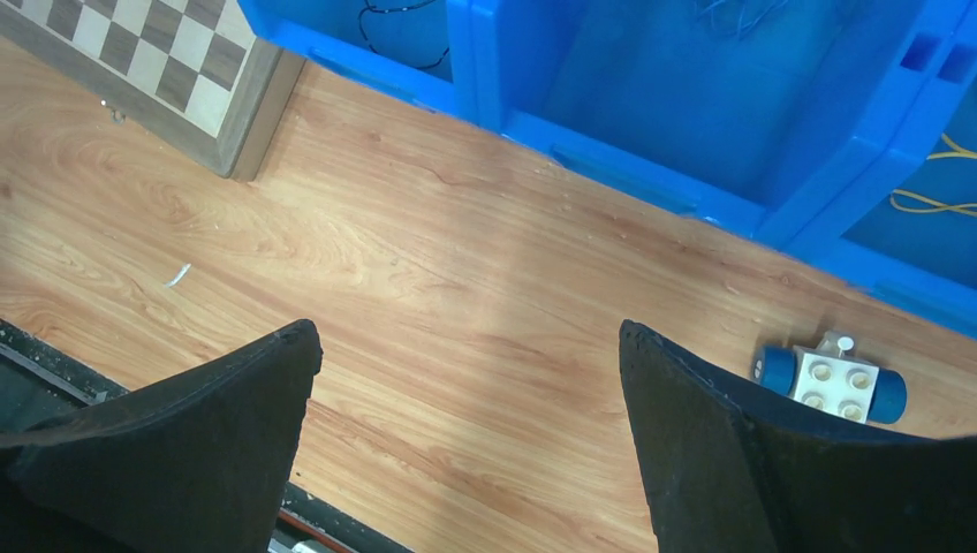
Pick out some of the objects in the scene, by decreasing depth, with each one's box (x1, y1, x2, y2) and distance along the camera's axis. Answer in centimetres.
wooden chessboard: [0, 0, 303, 180]; 34.0 cm
blue plastic bin: [238, 0, 476, 120]; 31.3 cm
blue plastic bin: [471, 0, 971, 245]; 27.4 cm
blue plastic bin: [787, 6, 977, 338]; 24.4 cm

